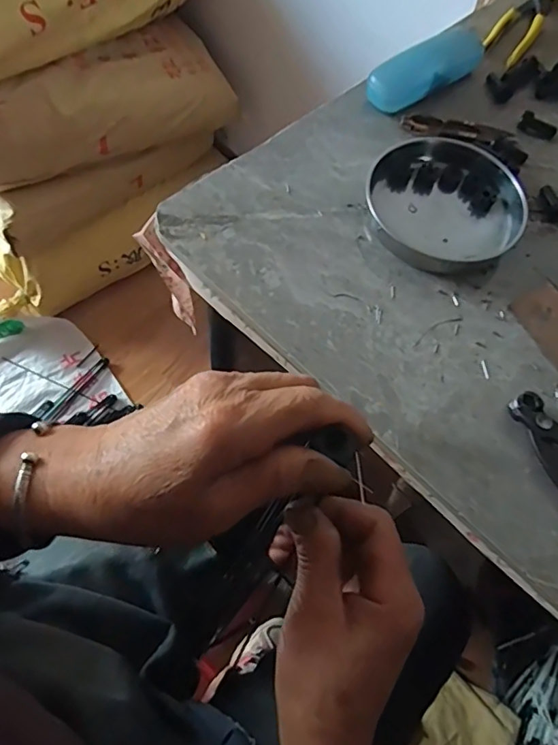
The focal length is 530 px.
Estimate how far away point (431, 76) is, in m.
0.539
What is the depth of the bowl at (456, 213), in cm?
47.4
